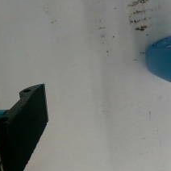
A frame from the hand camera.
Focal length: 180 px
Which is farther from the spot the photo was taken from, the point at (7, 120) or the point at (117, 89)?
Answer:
The point at (117, 89)
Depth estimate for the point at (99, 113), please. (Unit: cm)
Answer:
About 26.9cm
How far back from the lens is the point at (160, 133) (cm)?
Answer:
About 27.6cm
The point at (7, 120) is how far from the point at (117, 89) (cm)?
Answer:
About 20.5cm
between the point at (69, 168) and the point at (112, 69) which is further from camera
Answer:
The point at (69, 168)
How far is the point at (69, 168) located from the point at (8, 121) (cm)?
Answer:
About 25.6cm
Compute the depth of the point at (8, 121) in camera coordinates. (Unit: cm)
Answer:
About 6.8cm
